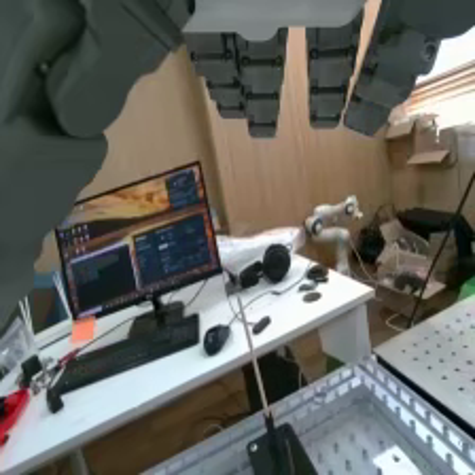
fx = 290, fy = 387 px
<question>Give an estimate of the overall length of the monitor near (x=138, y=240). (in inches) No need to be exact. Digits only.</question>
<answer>21</answer>
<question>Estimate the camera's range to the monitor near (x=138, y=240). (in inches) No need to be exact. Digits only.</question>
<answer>41</answer>
